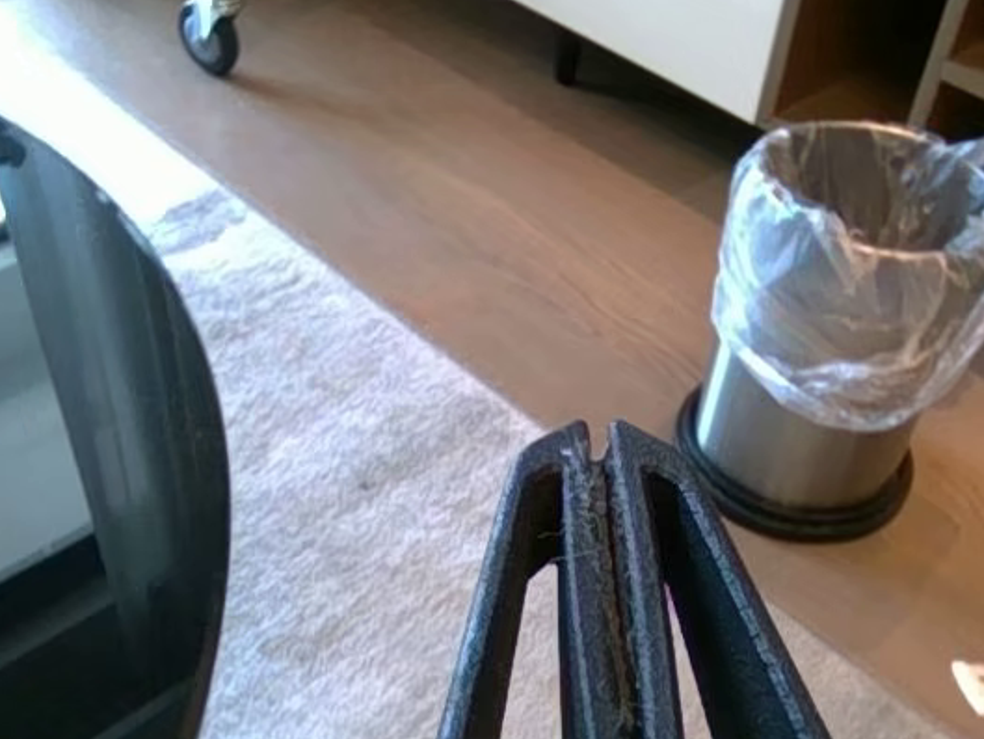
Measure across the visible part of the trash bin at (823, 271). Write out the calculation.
True size ≈ 21.8 cm
Edges: (728, 212), (968, 362)
Size in the image = √((968 − 728)² + (362 − 212)²) = 283 px
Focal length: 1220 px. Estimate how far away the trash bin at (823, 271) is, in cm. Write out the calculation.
Depth = focal length × true size / size in the image = 1220 × 21.8 / 283 = 94.0 cm
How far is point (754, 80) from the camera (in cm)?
137.4
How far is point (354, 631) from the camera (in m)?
0.995
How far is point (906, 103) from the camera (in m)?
1.379
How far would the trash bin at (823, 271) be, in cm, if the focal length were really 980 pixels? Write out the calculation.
Depth = focal length × true size / size in the image = 980 × 21.8 / 283 = 75.5 cm
